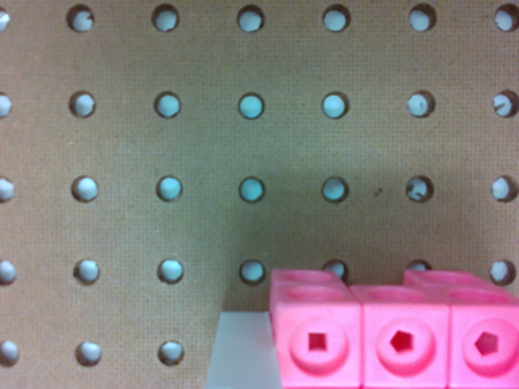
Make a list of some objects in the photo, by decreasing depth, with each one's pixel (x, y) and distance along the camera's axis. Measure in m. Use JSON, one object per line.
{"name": "white plastic piece", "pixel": [171, 271], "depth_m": 0.154}
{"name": "white plastic piece", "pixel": [8, 273], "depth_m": 0.153}
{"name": "white plastic piece", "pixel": [500, 187], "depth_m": 0.153}
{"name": "white plastic piece", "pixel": [334, 188], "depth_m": 0.153}
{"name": "white plastic piece", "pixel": [503, 106], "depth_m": 0.152}
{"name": "white plastic piece", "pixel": [7, 188], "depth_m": 0.152}
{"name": "white plastic piece", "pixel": [417, 106], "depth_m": 0.152}
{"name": "white plastic piece", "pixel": [252, 190], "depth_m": 0.152}
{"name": "white plastic piece", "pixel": [169, 106], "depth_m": 0.151}
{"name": "white plastic piece", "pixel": [252, 107], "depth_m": 0.151}
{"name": "white plastic piece", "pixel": [5, 104], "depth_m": 0.151}
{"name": "white plastic piece", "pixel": [248, 21], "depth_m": 0.151}
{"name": "white plastic piece", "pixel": [420, 21], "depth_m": 0.150}
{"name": "white plastic piece", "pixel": [334, 20], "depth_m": 0.150}
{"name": "white plastic piece", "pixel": [83, 21], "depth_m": 0.150}
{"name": "white plastic piece", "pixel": [505, 21], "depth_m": 0.150}
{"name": "white plastic piece", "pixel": [4, 17], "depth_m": 0.150}

